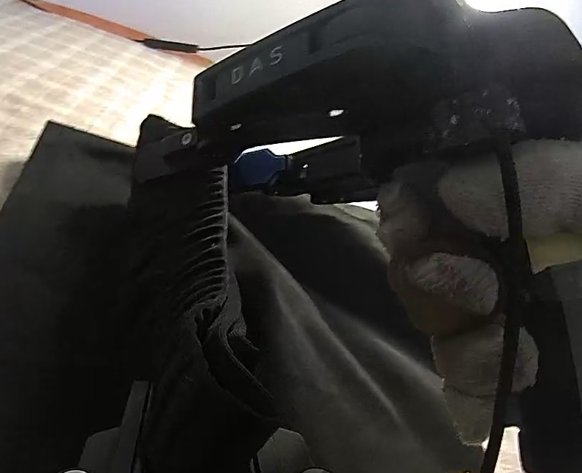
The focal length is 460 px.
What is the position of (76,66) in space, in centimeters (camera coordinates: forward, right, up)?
(35.1, -18.3, 15.8)

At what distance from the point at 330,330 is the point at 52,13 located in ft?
1.671

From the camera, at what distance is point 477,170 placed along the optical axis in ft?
0.412

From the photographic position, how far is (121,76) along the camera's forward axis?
379 millimetres

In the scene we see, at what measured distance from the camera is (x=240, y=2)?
557 mm

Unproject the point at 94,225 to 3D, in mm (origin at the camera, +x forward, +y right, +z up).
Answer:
(189, -88, 6)

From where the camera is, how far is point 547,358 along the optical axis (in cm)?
11.2

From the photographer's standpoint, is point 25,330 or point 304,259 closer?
point 25,330

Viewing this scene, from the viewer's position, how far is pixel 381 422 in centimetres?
17.3

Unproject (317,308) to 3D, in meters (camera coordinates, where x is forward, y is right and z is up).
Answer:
(0.217, 0.013, -0.035)

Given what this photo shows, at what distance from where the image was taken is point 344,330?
0.687 feet

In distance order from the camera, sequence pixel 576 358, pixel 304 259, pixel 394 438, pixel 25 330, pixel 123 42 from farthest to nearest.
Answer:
1. pixel 123 42
2. pixel 304 259
3. pixel 394 438
4. pixel 25 330
5. pixel 576 358

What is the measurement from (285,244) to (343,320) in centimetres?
5.2

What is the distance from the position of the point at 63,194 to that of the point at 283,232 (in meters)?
0.116

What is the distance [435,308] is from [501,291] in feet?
0.069

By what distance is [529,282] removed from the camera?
0.118 meters

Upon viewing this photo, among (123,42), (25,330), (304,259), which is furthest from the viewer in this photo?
(123,42)

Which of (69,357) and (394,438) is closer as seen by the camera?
(69,357)

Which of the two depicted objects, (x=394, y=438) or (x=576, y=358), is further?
(x=394, y=438)

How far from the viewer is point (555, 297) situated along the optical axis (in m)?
0.112

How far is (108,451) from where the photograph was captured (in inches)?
3.09

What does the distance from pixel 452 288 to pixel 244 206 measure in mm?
149

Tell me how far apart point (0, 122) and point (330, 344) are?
22.7cm
